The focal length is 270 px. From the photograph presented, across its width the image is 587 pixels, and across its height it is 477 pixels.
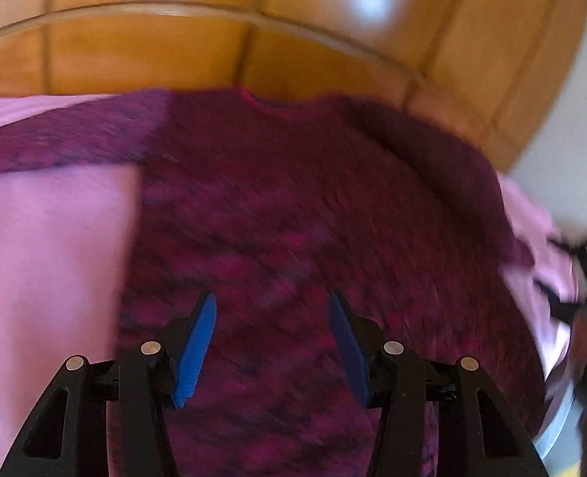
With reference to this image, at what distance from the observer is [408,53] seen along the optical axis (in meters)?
0.476

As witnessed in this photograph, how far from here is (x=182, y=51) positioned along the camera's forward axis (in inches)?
15.21

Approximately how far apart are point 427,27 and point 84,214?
71.8 centimetres

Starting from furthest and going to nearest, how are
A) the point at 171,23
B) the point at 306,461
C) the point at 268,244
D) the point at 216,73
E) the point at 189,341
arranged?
the point at 216,73
the point at 171,23
the point at 268,244
the point at 306,461
the point at 189,341

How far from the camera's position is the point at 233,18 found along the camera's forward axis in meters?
0.362

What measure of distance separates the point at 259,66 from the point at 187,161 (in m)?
0.353

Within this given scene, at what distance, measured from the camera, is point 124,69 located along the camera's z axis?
370 millimetres

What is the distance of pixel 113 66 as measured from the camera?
0.354 m

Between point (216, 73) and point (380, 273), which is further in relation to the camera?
point (216, 73)

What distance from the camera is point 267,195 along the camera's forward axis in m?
0.238

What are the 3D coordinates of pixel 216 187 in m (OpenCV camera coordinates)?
(-0.067, -0.045, 0.226)

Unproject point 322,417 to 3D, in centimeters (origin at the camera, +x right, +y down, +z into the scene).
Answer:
(1.9, 10.7, 13.5)

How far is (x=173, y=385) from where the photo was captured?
0.063 metres

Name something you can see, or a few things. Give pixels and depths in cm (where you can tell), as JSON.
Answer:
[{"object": "wooden panelling", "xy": [187, 48], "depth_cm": 38.6}, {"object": "pink sheet", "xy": [13, 266]}]

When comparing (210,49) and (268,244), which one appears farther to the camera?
(210,49)

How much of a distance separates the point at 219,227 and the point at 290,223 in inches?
2.33

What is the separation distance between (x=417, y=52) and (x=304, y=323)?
25.51 inches

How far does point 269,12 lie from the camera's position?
36.7 centimetres
